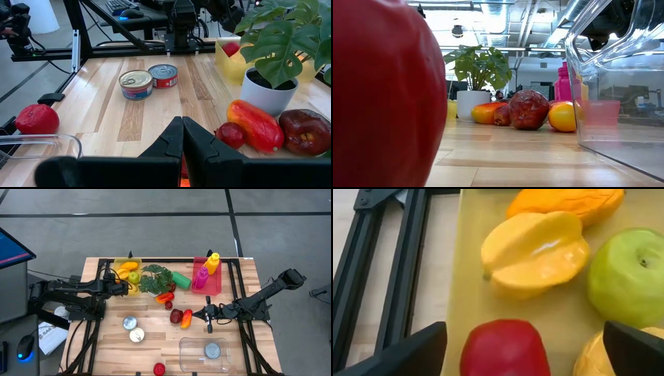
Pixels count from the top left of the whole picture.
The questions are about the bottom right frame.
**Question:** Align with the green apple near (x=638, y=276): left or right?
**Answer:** right

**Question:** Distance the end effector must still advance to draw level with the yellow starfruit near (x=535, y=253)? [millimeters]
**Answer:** 101

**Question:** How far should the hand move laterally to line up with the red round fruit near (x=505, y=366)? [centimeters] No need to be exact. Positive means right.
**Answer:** -1

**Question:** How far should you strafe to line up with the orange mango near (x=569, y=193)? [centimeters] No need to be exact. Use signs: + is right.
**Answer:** 5

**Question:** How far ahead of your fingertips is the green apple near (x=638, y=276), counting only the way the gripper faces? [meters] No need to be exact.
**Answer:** 0.06

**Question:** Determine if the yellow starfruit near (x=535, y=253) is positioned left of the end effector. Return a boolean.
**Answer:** False

